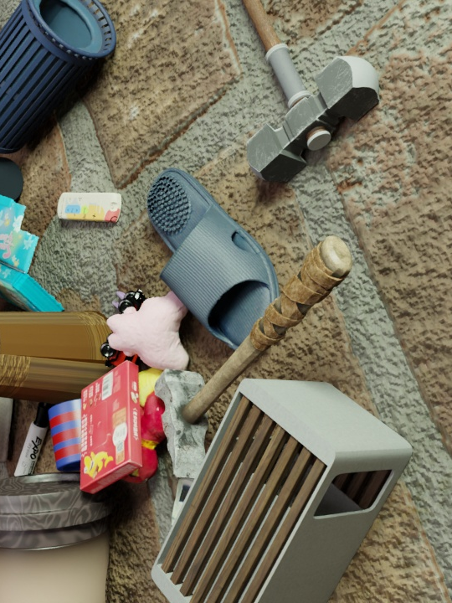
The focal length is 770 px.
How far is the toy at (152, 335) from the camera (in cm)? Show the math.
Edge pixels: (106, 321), (181, 321)
Real size ≈ 8.7 cm
Apparent size = 181 - 106 = 75 px
Depth = focal length · real size / apparent size = 770 · 8.7 / 75 = 89.3 cm
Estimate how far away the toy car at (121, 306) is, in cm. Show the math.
Edge pixels: (119, 291), (115, 366)
Real size ≈ 9.1 cm
Apparent size = √((119 - 115)² + (366 - 291)²) = 75 px
Depth = focal length · real size / apparent size = 770 · 9.1 / 75 = 93.4 cm
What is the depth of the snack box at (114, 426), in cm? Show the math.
Edge pixels: (112, 369), (112, 483)
Real size ≈ 13.3 cm
Apparent size = 483 - 369 = 114 px
Depth = focal length · real size / apparent size = 770 · 13.3 / 114 = 89.8 cm
